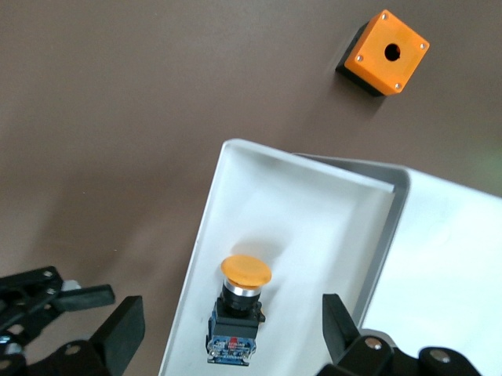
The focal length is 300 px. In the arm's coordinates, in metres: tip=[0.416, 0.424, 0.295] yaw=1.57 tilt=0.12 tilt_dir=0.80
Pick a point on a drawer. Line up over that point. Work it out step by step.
Drawer: at (227, 204)
Where the gripper would land: (229, 250)
Gap right in the image: about 0.000 m
Gap up in the image: about 0.036 m
Image right, in the arm's axes = (cos(yaw), sin(yaw)) = (cos(1.57), sin(1.57)) = (0.001, 1.000)
Image up, in the arm's axes = (-sin(yaw), cos(yaw)) = (-1.000, 0.001)
Move = gap right * image right + gap up * image up = 0.000 * (0.001, 1.000) + 0.036 * (-1.000, 0.001) = (-0.036, 0.000) m
Goal = tip + move = (0.416, 0.424) + (-0.036, 0.000) = (0.380, 0.424) m
Length of the move = sqrt((-0.036)^2 + 0.000^2) = 0.036 m
Already lined up (within 0.02 m)? 0.036 >= 0.02, so no
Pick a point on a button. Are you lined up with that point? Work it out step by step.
Button: at (238, 310)
Where the gripper would land: (229, 250)
Gap right in the image: about 0.005 m
Gap up in the image: about -0.037 m
Image right, in the arm's axes = (cos(yaw), sin(yaw)) = (cos(1.57), sin(1.57)) = (0.001, 1.000)
Image up, in the arm's axes = (-sin(yaw), cos(yaw)) = (-1.000, 0.001)
Move = gap right * image right + gap up * image up = 0.005 * (0.001, 1.000) + (-0.037) * (-1.000, 0.001) = (0.037, 0.005) m
Goal = tip + move = (0.416, 0.424) + (0.037, 0.005) = (0.453, 0.429) m
Length of the move = sqrt(0.037^2 + 0.005^2) = 0.037 m
Lined up (within 0.02 m)? 0.037 >= 0.02, so no
